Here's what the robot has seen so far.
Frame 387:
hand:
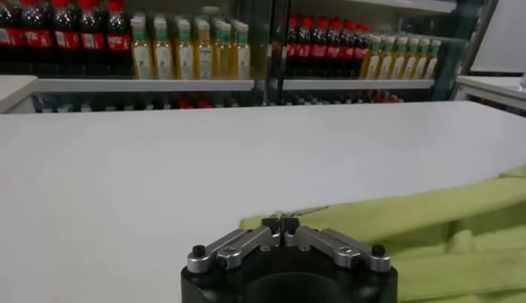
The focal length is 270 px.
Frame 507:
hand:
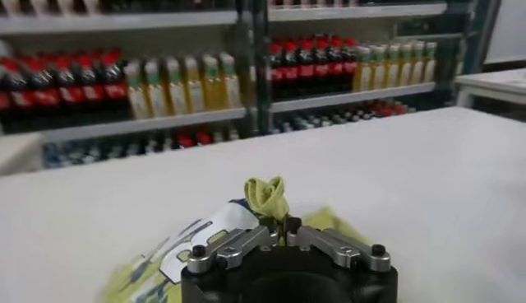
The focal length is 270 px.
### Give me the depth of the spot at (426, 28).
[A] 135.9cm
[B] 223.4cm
[A]

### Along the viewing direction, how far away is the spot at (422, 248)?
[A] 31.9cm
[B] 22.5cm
[A]

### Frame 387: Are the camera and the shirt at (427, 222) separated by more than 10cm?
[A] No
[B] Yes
[B]

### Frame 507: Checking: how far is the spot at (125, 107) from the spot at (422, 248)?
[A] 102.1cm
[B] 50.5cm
[A]

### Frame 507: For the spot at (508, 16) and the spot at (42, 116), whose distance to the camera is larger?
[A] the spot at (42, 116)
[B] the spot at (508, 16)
[B]

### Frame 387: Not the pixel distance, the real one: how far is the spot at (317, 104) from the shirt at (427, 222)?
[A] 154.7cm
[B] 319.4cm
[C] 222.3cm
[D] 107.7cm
[D]

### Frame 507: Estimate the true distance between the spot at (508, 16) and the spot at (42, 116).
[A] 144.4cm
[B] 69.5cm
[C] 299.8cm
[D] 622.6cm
[C]

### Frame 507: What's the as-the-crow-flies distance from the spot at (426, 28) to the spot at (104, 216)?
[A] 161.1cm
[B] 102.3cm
[A]

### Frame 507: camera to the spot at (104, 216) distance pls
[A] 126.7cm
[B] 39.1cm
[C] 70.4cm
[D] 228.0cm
[B]

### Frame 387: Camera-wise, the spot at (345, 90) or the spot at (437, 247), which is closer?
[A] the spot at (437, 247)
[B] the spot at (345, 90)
[A]

